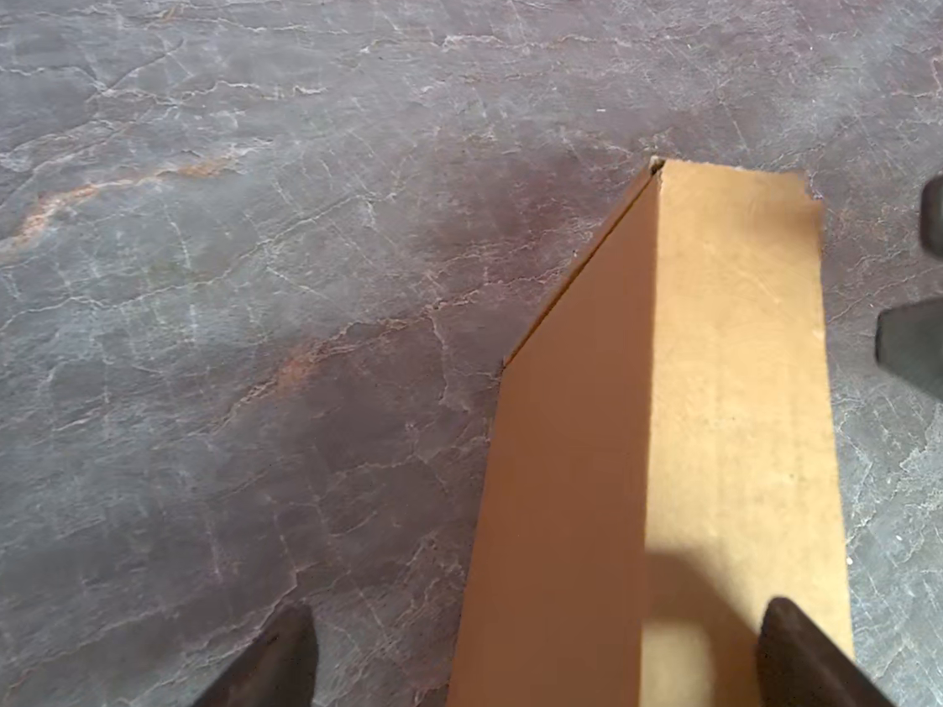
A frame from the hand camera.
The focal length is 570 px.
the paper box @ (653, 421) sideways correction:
right by 1 inch
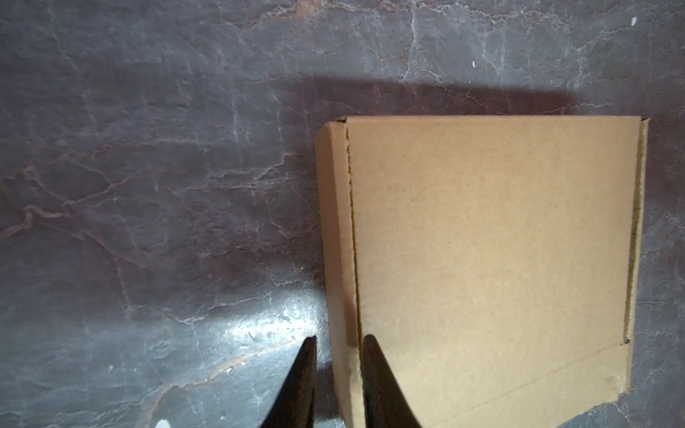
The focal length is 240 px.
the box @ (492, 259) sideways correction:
right by 3 inches
